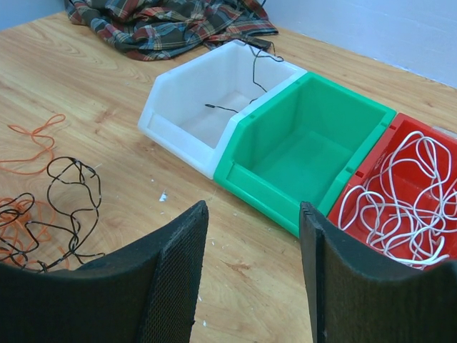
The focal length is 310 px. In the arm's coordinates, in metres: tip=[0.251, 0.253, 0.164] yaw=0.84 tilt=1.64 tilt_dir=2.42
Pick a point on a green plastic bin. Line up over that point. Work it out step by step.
Green plastic bin: pixel (301, 142)
Going straight down, the gripper lands at: (241, 319)
Error right in the image ≈ 0.067 m
Error up in the image ≈ 0.222 m
Image right, in the arm's axes = (cos(yaw), sin(yaw)) = (cos(0.84), sin(0.84)) = (0.667, 0.745)
Image up, in the arm's axes = (-sin(yaw), cos(yaw)) = (-0.745, 0.667)
Move = error right · image right + error up · image up = 0.067 · (0.667, 0.745) + 0.222 · (-0.745, 0.667) = (-0.121, 0.198) m
Target = tip + move = (0.251, 0.253) + (-0.121, 0.198) = (0.130, 0.451) m
Length of the move = √((-0.121)² + 0.198²) = 0.232 m
Lined up before moving (within 0.02 m)? 0.232 ≥ 0.02, so no
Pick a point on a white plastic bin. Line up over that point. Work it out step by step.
White plastic bin: pixel (167, 116)
Going straight down, the gripper lands at: (241, 319)
Error right in the image ≈ -0.105 m
Error up in the image ≈ 0.221 m
Image right, in the arm's axes = (cos(yaw), sin(yaw)) = (cos(0.84), sin(0.84)) = (0.667, 0.745)
Image up, in the arm's axes = (-sin(yaw), cos(yaw)) = (-0.745, 0.667)
Move = error right · image right + error up · image up = -0.105 · (0.667, 0.745) + 0.221 · (-0.745, 0.667) = (-0.235, 0.069) m
Target = tip + move = (0.251, 0.253) + (-0.235, 0.069) = (0.016, 0.322) m
Length of the move = √((-0.235)² + 0.069²) = 0.245 m
Lined up before moving (within 0.02 m)? 0.245 ≥ 0.02, so no
